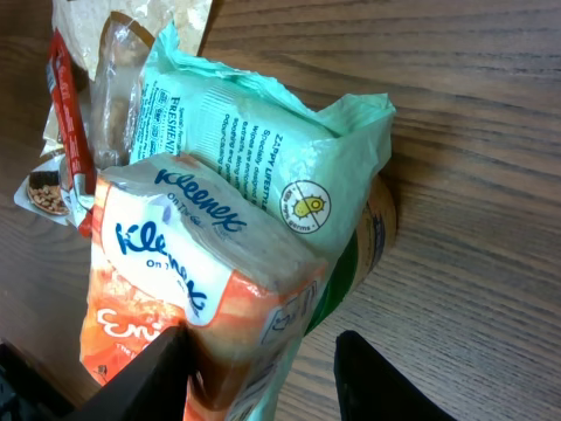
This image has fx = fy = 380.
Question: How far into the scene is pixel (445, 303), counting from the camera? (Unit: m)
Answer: 0.184 meters

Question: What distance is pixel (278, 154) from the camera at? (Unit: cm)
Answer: 8.7 centimeters

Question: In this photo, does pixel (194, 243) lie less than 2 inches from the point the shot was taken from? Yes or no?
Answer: No

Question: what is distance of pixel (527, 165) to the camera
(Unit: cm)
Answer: 15.8 centimeters

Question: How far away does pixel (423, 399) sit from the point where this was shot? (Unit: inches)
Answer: 2.4 inches

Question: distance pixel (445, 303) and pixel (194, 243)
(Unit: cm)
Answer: 14.7 centimeters

